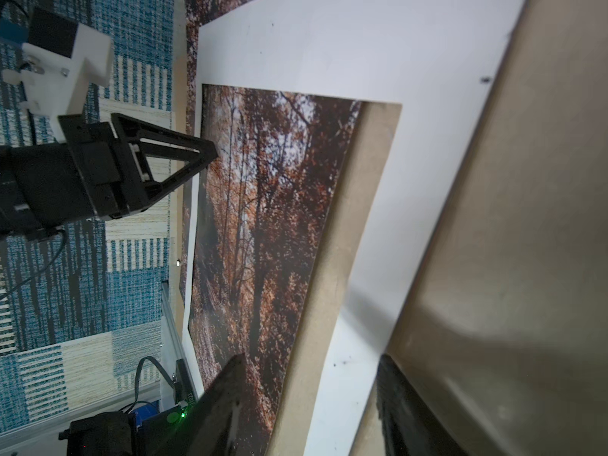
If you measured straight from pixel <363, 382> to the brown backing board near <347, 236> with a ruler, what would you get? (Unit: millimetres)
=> 62
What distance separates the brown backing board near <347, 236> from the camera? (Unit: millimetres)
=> 118
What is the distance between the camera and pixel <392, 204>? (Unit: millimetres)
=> 98
